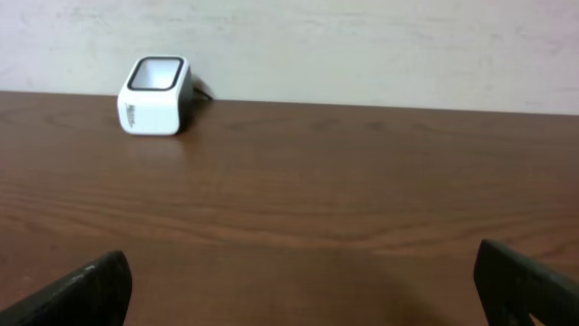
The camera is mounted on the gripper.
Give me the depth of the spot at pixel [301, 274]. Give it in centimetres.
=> About 29.5 cm from the camera.
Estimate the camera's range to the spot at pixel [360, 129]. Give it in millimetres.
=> 523 mm, roughly.
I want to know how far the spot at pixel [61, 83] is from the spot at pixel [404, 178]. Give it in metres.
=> 0.627 m or so.
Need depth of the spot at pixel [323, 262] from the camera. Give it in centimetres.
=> It's roughly 30.6 cm from the lens.
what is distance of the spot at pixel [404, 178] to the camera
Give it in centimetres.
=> The depth is 41.6 cm.
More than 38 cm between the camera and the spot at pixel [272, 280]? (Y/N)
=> N
